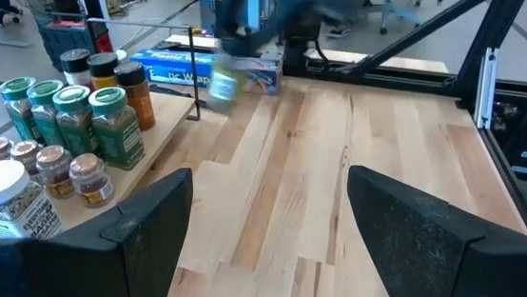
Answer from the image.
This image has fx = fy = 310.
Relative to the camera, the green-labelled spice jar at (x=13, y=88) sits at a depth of 40.3 cm.
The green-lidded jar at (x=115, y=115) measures 5.3 cm across.
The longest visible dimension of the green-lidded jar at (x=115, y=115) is 11.2 cm.
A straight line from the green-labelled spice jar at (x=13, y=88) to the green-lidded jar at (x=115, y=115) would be 15.2 cm long.
